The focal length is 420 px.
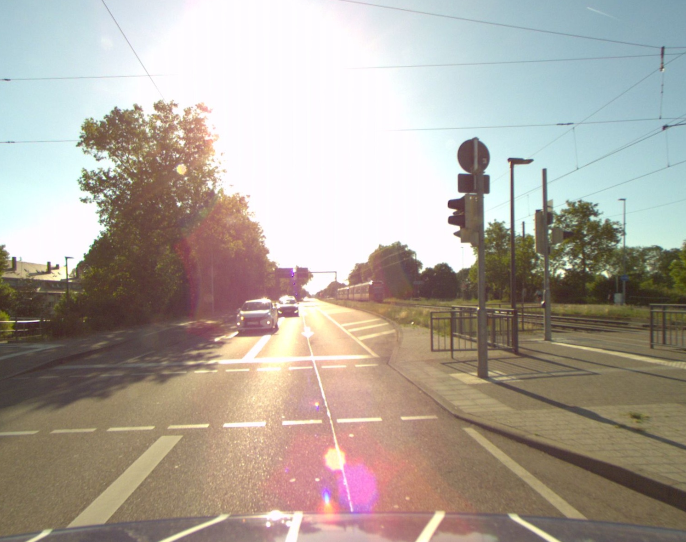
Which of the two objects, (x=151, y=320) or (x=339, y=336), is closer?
(x=339, y=336)

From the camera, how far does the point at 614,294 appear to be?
140 ft

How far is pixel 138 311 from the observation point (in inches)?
948

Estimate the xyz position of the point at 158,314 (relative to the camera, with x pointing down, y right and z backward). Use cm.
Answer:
(282, -1213, -2587)

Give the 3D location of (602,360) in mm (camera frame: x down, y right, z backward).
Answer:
(1873, 5249, -9147)

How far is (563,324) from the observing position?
18141 millimetres

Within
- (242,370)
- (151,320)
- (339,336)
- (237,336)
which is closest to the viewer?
(242,370)

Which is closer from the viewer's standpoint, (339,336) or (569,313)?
(339,336)

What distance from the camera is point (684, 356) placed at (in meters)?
9.61

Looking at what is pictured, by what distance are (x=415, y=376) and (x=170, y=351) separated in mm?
8813

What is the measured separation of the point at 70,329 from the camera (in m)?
15.3

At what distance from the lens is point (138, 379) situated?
8.65 m

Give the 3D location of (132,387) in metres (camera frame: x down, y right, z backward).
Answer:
(2.32, -4.22, -7.76)

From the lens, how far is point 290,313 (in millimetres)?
32989

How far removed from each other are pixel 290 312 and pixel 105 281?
14.3 m

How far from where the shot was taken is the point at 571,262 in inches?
1911

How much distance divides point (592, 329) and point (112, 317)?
20231mm

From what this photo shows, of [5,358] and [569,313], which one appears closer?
[5,358]

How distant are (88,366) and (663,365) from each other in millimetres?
12949

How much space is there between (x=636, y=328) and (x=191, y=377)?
1637 centimetres

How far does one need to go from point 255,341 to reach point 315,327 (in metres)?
5.71

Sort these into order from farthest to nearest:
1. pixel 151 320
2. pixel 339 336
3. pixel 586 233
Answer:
pixel 586 233 > pixel 151 320 > pixel 339 336

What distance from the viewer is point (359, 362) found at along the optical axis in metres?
10.1
